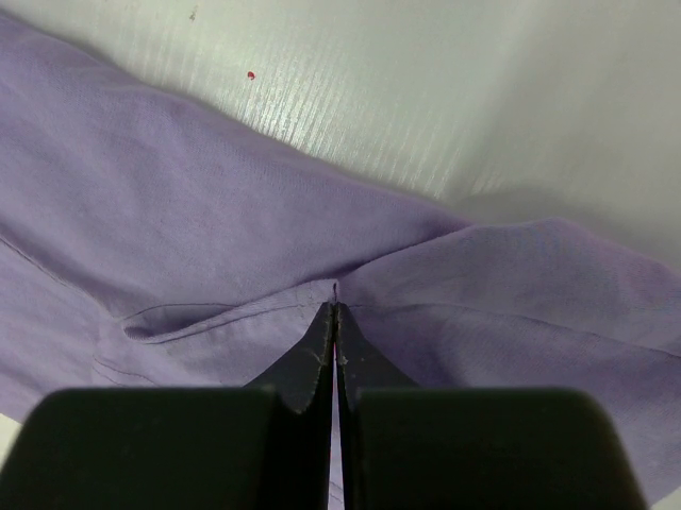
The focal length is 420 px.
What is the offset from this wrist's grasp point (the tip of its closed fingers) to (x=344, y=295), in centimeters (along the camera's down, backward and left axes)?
(-0.6, -0.7, -0.4)

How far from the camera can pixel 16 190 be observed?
0.577 feet

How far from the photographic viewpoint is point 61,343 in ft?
0.676

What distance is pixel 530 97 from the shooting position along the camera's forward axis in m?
0.138

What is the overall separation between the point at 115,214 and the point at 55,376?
0.358 ft

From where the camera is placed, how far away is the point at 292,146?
0.518ft

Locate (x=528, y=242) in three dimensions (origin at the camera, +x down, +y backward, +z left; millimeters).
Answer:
(-4, -135, -62)

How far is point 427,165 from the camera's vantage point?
15.1 cm

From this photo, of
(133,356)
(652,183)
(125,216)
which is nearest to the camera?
(652,183)

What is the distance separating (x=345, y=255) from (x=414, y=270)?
27mm

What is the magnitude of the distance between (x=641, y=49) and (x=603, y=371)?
10.7 cm

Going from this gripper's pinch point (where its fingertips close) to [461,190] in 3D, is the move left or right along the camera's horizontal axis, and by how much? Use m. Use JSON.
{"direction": "right", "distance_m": 0.047}

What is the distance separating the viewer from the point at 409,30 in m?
0.138

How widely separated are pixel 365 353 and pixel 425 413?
0.067m

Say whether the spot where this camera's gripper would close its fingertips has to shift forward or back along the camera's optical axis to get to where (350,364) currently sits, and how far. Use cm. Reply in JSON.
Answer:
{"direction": "back", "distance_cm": 5.7}

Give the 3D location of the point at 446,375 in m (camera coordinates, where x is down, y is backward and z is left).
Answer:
(0.045, -0.157, -0.041)

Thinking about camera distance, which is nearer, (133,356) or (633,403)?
(633,403)

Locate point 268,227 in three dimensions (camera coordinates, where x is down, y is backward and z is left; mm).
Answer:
(-11, -159, 27)

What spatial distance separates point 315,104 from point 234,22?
0.133ft

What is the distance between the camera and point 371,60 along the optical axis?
0.470ft

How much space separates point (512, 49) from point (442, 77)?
0.077ft

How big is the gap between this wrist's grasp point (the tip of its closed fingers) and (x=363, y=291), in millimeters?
14

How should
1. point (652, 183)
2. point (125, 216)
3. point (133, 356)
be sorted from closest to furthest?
1. point (652, 183)
2. point (125, 216)
3. point (133, 356)

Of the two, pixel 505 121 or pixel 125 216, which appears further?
pixel 125 216

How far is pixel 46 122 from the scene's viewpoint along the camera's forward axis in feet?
0.524

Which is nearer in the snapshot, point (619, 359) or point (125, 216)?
point (619, 359)

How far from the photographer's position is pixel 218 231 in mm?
163
